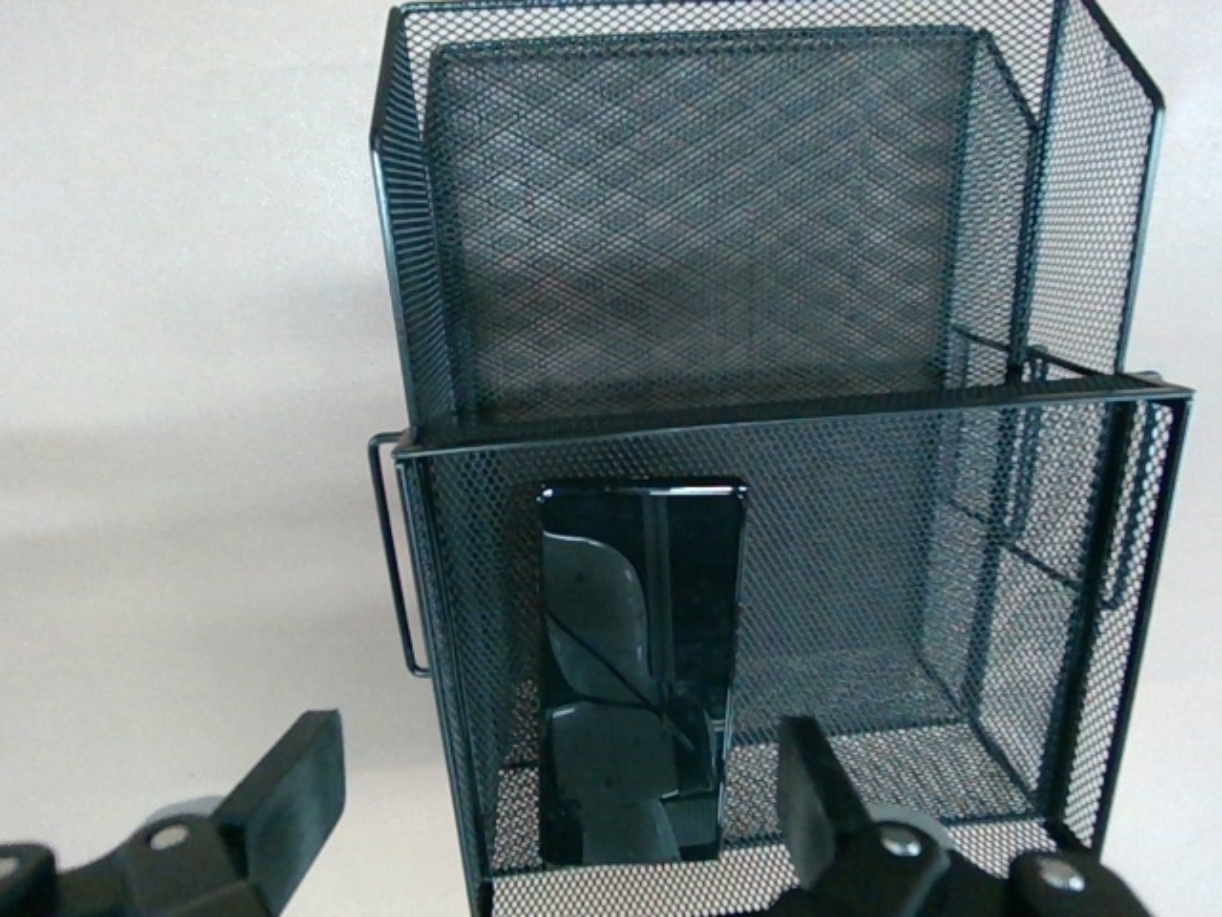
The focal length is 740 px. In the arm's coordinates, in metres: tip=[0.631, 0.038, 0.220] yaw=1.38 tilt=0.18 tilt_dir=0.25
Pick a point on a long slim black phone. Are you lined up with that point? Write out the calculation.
Long slim black phone: pixel (642, 671)
Going straight down, the gripper lands at: (560, 569)
Offset right in the picture ~ 0.028 m
Offset up in the picture ~ -0.041 m
Picture right, in the arm's axes = (cos(yaw), sin(yaw)) = (cos(1.38), sin(1.38)) = (0.190, 0.982)
Picture up, in the arm's axes = (-sin(yaw), cos(yaw)) = (-0.982, 0.190)
Move = offset right * picture right + offset up * picture up = 0.028 * (0.190, 0.982) + (-0.041) * (-0.982, 0.190) = (0.046, 0.020) m
New position = tip + move = (0.631, 0.038) + (0.046, 0.020) = (0.677, 0.058) m
Length of the move = sqrt(0.046**2 + 0.020**2) = 0.050 m
Lined up (within 0.02 m)? 0.050 >= 0.02, so no
